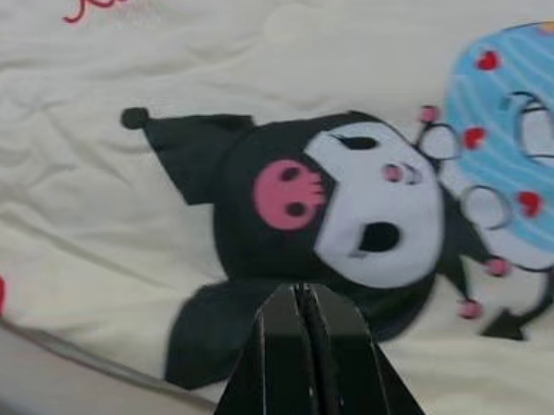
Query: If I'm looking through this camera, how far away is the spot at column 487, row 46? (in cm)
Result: approximately 35.0 centimeters
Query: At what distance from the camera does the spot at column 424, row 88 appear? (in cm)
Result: approximately 34.7 centimeters
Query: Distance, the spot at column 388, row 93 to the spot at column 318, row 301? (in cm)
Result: approximately 27.3 centimeters
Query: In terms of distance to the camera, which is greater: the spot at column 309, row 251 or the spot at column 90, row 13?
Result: the spot at column 90, row 13
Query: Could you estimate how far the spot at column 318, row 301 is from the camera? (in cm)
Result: approximately 9.5 centimeters
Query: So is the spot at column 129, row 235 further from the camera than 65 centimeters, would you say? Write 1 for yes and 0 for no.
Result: 0
